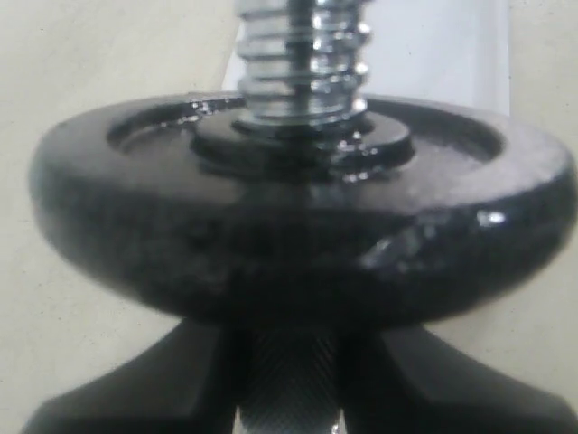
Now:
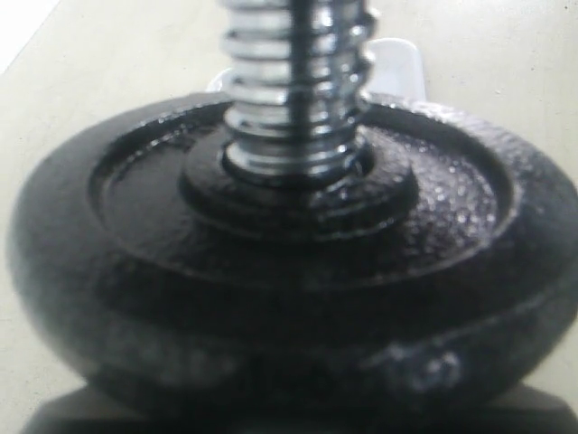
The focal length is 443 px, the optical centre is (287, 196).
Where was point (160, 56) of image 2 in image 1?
out of view
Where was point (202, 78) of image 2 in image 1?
out of view
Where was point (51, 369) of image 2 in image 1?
[60, 277]
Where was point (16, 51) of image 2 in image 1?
out of view
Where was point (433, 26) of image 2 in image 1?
out of view
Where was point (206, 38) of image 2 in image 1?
out of view
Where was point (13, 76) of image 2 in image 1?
out of view
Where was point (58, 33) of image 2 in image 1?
out of view
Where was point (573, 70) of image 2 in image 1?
out of view
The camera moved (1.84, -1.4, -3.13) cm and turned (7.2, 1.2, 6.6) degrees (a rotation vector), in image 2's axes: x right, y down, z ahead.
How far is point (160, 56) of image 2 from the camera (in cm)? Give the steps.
In image 1: out of view, so can't triangulate
Estimated depth ~ 52.5 cm
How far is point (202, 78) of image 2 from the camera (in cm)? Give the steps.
In image 1: out of view, so can't triangulate
Estimated depth ~ 47.7 cm
